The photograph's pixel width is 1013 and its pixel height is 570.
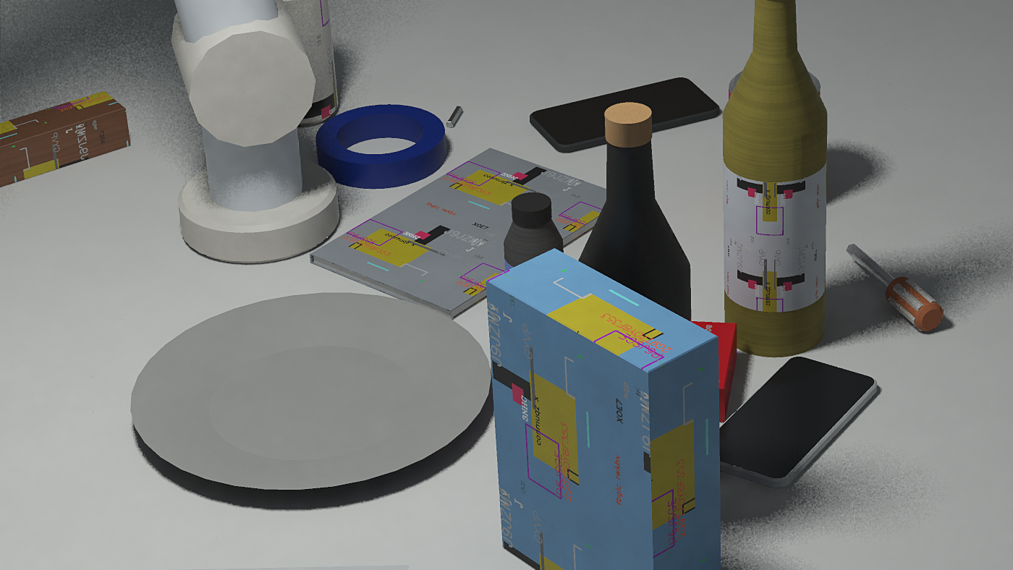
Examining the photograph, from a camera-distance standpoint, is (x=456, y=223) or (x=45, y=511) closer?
(x=45, y=511)

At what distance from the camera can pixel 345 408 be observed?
1.923m

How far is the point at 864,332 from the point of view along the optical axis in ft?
6.512

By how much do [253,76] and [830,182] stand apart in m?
0.498

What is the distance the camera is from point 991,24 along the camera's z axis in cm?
243.8

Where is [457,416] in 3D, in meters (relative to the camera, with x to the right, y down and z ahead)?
(-0.035, 0.095, 1.886)

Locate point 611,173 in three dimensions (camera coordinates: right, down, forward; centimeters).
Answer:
(6.8, -7.1, 167.1)

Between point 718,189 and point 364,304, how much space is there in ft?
1.132

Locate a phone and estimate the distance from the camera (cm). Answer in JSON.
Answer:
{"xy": [791, 420], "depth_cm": 187.2}

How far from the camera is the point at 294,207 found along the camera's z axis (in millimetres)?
2128

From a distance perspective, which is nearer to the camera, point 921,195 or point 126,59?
point 921,195

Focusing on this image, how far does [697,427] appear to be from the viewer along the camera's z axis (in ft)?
5.287

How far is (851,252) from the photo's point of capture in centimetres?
206.1

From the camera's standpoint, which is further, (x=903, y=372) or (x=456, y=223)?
(x=456, y=223)

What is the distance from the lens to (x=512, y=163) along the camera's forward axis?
7.315ft

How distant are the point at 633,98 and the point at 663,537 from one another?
76.8 centimetres

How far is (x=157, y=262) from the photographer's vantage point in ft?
6.993

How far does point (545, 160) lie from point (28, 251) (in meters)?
0.446
